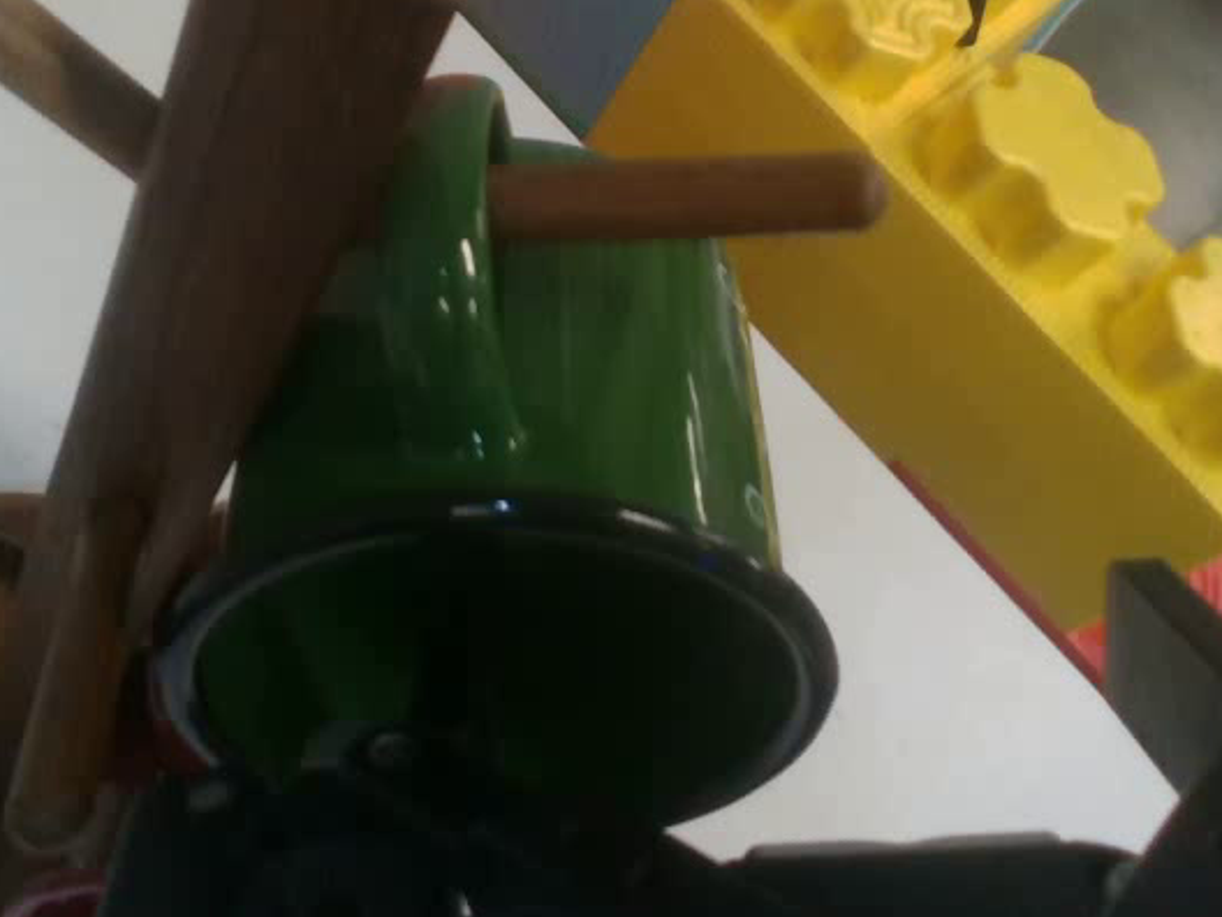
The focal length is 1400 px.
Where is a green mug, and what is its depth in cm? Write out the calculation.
Position in the image: (503, 538)
Edges: (281, 386), (834, 668)
Apparent size = sqrt((834 - 281)^2 + (668 - 386)^2) = 621 px
Real size ≈ 8.5 cm
Depth = focal length * real size / apparent size = 1400 * 8.5 / 621 = 19.2 cm
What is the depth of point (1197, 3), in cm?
244.4
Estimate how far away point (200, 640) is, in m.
0.190
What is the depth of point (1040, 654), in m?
0.525
